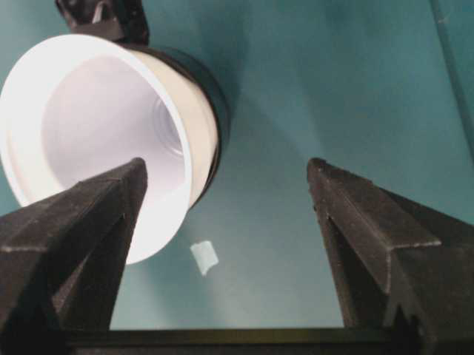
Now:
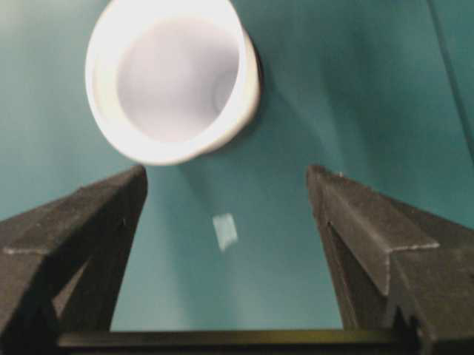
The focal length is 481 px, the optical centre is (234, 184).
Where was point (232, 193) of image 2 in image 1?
[208, 219]
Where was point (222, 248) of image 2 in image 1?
[204, 273]
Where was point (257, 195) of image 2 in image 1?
[236, 219]
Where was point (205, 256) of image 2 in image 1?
[188, 284]
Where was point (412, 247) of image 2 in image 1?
on the gripper
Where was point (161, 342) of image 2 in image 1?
on the gripper
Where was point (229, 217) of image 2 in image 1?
[208, 244]
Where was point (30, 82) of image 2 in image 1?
out of view
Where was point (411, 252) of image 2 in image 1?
on the gripper
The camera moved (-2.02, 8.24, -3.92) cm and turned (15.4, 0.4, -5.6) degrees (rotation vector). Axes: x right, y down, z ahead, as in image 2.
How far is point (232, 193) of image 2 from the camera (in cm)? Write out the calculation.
Same point in image 1: (208, 219)
Lens distortion: small
Without the rotation = (208, 219) rotated by (-15.4, -0.4, 5.6) degrees = (193, 352)
Parallax in y = 352 - 193 = 159 px
Pixels from centre = 352 - 184 = 168 px
Depth = (focal length * move down - pixels from centre * move ahead) / parallax = (481 * 8.24 - 168 * (-3.92)) / 159 = (3963.44 - (-658.56)) / 159 = 4622 / 159 = 29.1 cm
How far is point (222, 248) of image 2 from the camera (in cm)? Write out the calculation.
Same point in image 1: (204, 273)
Lens distortion: small
Without the rotation = (204, 273) rotated by (-15.4, -0.4, 5.6) degrees = (182, 413)
Parallax in y = 413 - 248 = 165 px
Pixels from centre = 413 - 184 = 229 px
Depth = (focal length * move down - pixels from centre * move ahead) / parallax = (481 * 8.24 - 229 * (-3.92)) / 165 = (3963.44 - (-897.68)) / 165 = 4861.12 / 165 = 29.5 cm
